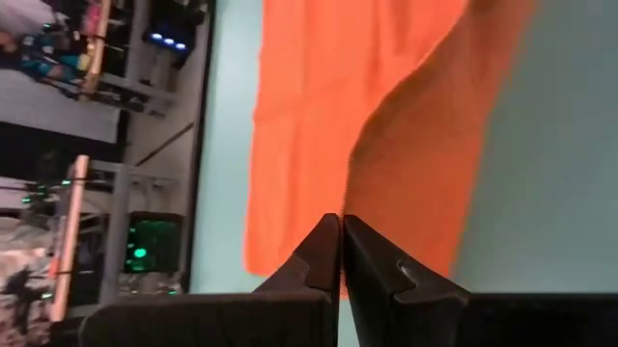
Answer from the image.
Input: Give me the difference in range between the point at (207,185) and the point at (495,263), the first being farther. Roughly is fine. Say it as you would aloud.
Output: three hundred eighty-seven millimetres
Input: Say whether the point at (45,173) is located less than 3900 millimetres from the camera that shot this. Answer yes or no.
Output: yes
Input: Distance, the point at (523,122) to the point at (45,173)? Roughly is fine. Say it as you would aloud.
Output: three thousand eight hundred forty-one millimetres
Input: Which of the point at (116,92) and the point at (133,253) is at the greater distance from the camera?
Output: the point at (116,92)
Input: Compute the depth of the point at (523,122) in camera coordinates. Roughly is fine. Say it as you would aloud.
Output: two hundred three millimetres
